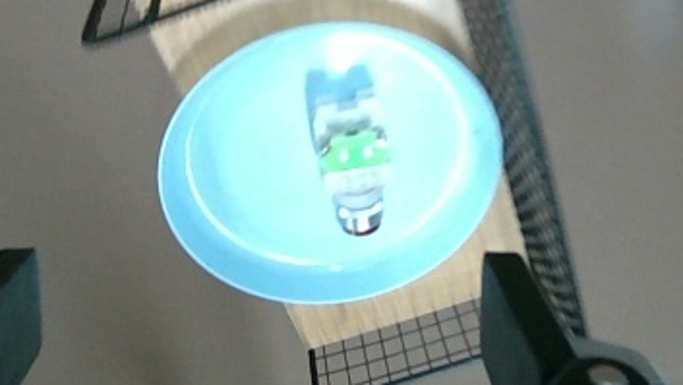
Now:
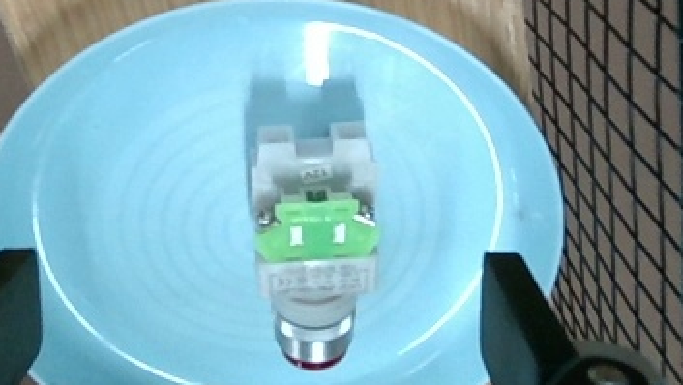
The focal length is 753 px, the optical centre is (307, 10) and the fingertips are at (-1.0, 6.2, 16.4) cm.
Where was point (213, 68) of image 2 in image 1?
[284, 68]
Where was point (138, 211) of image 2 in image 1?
[247, 156]
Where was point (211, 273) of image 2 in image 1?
[294, 186]
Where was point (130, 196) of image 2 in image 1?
[242, 148]
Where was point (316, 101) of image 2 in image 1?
[345, 79]
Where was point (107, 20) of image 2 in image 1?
[221, 49]
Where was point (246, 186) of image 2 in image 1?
[311, 132]
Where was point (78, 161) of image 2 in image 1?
[210, 132]
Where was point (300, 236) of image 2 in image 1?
[346, 156]
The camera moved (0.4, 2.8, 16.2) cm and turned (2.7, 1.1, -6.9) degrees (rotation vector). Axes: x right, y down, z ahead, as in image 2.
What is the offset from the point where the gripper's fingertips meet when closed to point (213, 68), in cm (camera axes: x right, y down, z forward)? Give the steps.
Match in image 1: (284, 68)
Lens distortion: small
Corrected for the turn = (284, 68) rotated by (-2.7, -1.1, 6.9) degrees = (260, 100)
Parallax in x = 260 − 213 = 47 px
Pixels from centre = 260 − 307 = -47 px
Depth = (focal length × move right − pixels from centre × move ahead) ÷ parallax = (753 × 0.4 − (-47) × 16.2) ÷ 47 = (301.2 − (-761.4)) ÷ 47 = 1062.6 ÷ 47 = 22.6 cm
Right of the camera = (x − centre x) × depth ÷ focal length = (213 − 307) × 22.6 ÷ 753 = -2.8 cm
Down from the camera = (y − centre y) × depth ÷ focal length = (68 − 10) × 22.6 ÷ 753 = 1.7 cm
From the fingertips = (right, down, depth) − fingertips = (-2.8, 1.7, 22.6) − (-1.0, 6.2, 16.4) = (-1.8, -4.5, 6.2) cm
If I closed now, would that point be between the fingertips? no
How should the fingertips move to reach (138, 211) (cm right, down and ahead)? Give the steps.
Match in image 1: (247, 156)
Lens distortion: small
Corrected for the turn = (247, 156) rotated by (-2.7, -1.1, 6.9) degrees = (212, 184)
Parallax in x = 212 − 138 = 74 px
Pixels from centre = 212 − 307 = -95 px
Depth = (focal length × move right − pixels from centre × move ahead) ÷ parallax = (753 × 0.4 − (-95) × 16.2) ÷ 74 = (301.2 − (-1539)) ÷ 74 = 1840.2 ÷ 74 = 24.9 cm
Right of the camera = (x − centre x) × depth ÷ focal length = (138 − 307) × 24.9 ÷ 753 = -5.6 cm
Down from the camera = (y − centre y) × depth ÷ focal length = (211 − 10) × 24.9 ÷ 753 = 6.6 cm
From the fingertips = (right, down, depth) − fingertips = (-5.6, 6.6, 24.9) − (-1.0, 6.2, 16.4) = (-4.6, 0.4, 8.5) cm
If I closed now, would that point be between the fingertips? no
